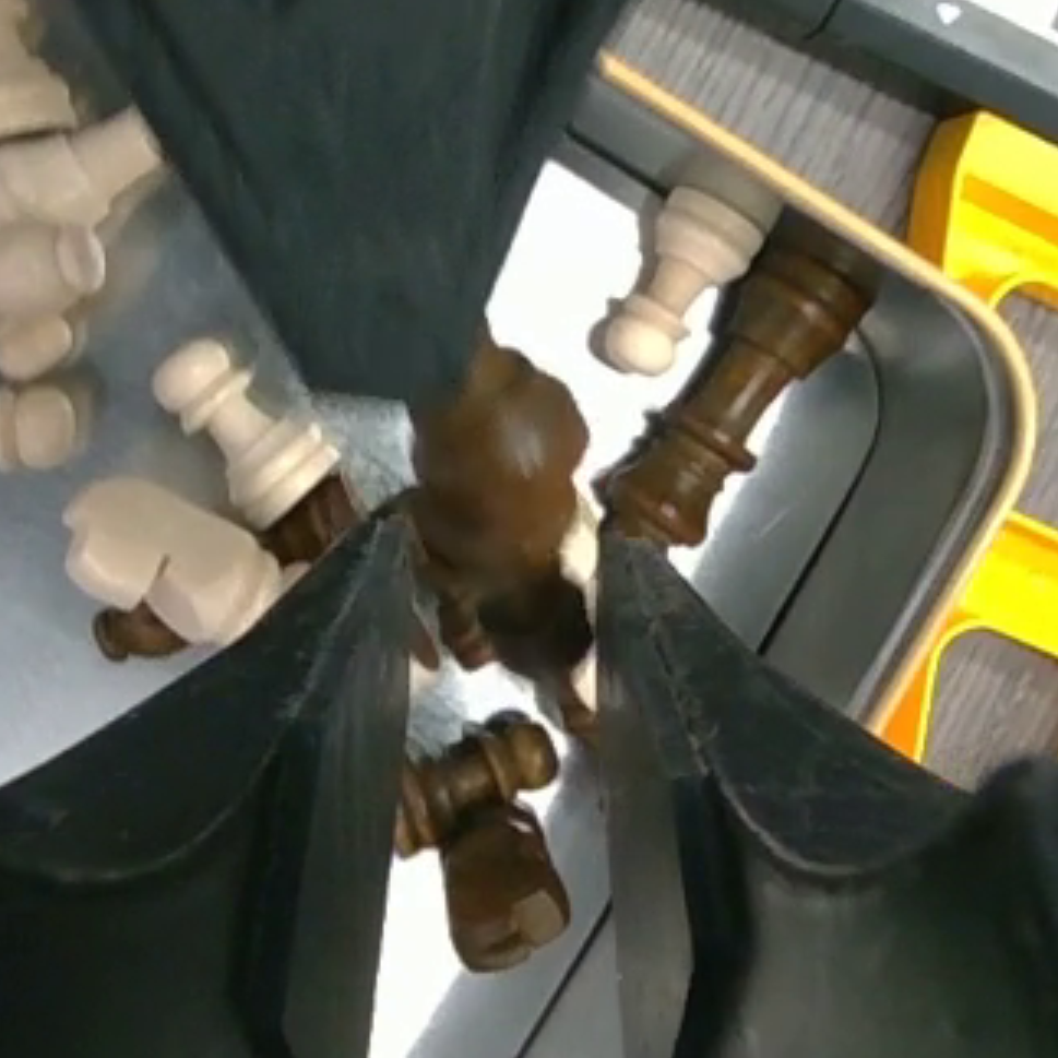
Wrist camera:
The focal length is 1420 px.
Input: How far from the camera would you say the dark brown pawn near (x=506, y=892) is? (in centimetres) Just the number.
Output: 19.0
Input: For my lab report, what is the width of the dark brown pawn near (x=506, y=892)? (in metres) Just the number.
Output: 0.016
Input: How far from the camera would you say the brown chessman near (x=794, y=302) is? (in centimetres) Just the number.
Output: 20.9
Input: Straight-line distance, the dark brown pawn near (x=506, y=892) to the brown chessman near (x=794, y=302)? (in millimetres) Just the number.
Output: 93
